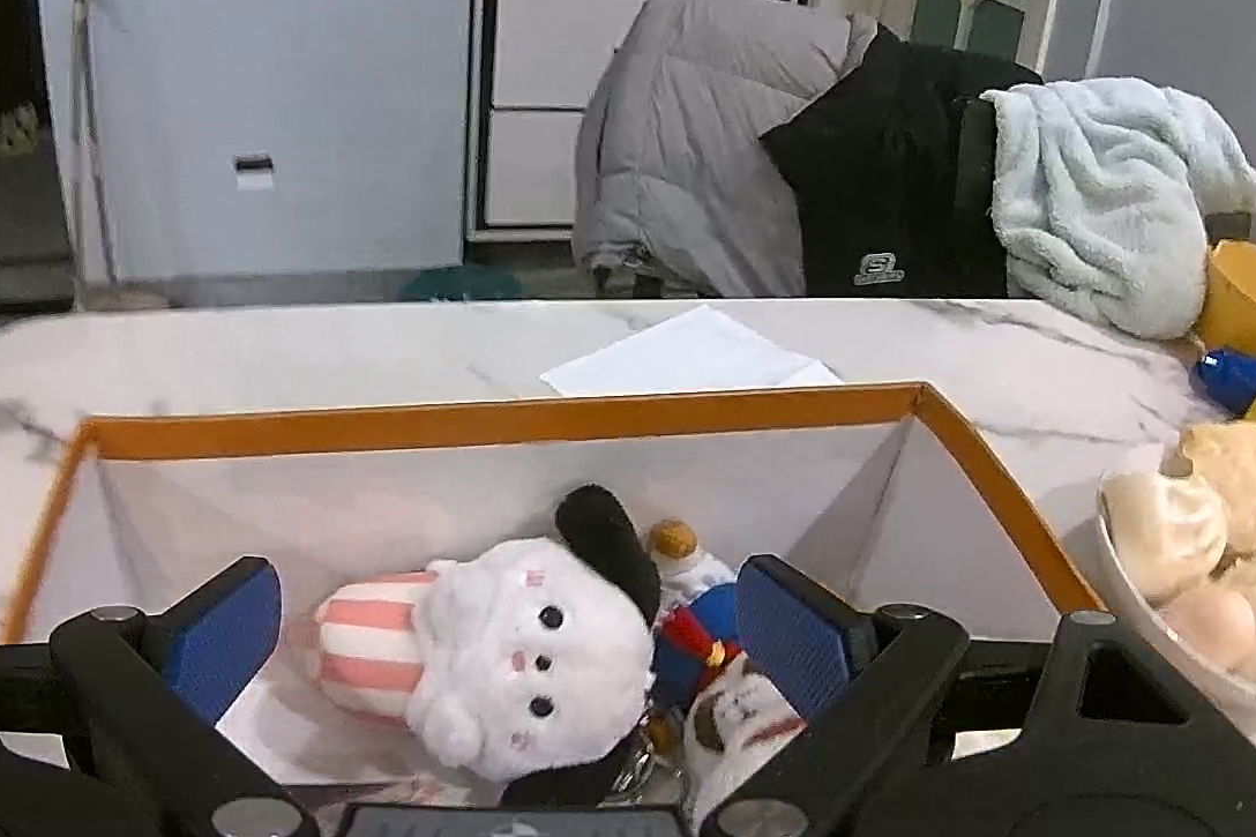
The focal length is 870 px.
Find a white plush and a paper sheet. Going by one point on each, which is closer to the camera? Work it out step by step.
White plush: at (484, 630), depth ≈ 25.0 cm
Paper sheet: at (701, 349), depth ≈ 52.2 cm
Comparison: 25.0 < 52.2
Closer to the camera: white plush
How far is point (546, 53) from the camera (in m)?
1.81
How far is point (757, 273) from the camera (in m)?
0.93
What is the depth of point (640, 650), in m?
0.26
